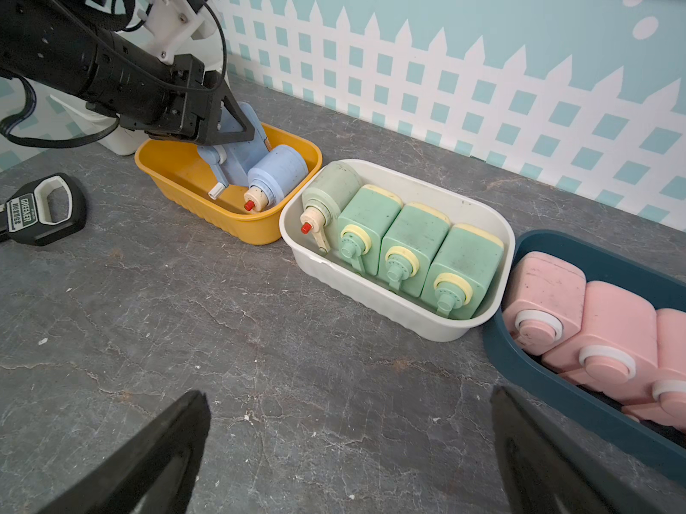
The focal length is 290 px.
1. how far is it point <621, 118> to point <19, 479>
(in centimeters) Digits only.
77.3
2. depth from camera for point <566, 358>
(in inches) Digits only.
10.8
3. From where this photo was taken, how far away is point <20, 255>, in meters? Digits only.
0.376
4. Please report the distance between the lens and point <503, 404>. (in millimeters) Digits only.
91
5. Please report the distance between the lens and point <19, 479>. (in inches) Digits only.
9.7
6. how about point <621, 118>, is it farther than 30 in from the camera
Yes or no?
no
